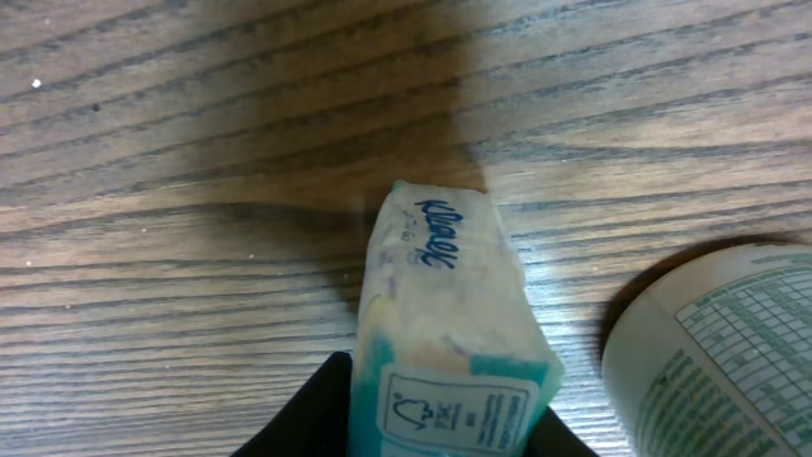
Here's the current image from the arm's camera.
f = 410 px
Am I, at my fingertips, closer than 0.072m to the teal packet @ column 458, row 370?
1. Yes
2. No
1.
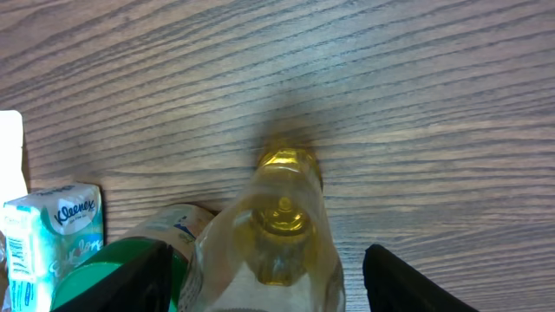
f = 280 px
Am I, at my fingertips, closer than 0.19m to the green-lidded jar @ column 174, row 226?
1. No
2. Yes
2.
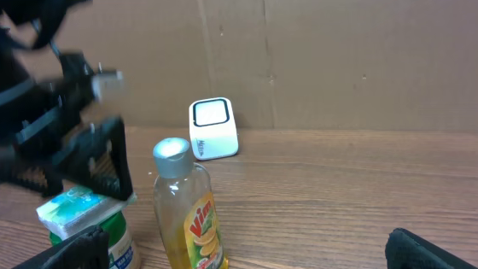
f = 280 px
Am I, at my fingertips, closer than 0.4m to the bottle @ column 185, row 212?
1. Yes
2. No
1.
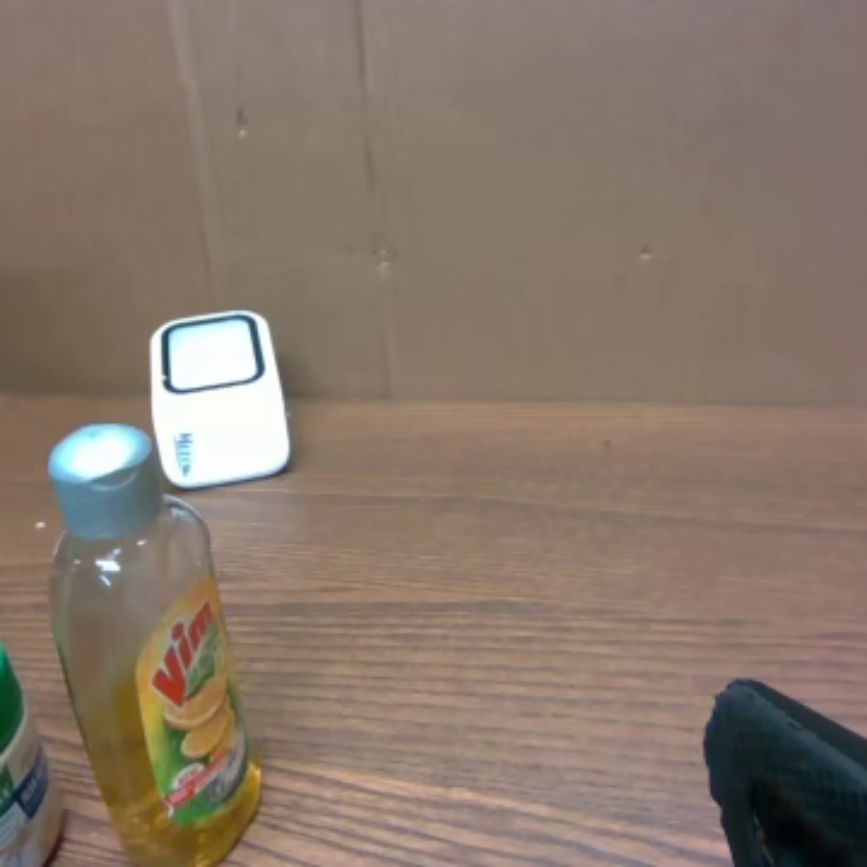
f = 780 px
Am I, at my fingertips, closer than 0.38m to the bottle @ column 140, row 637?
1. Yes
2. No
1.
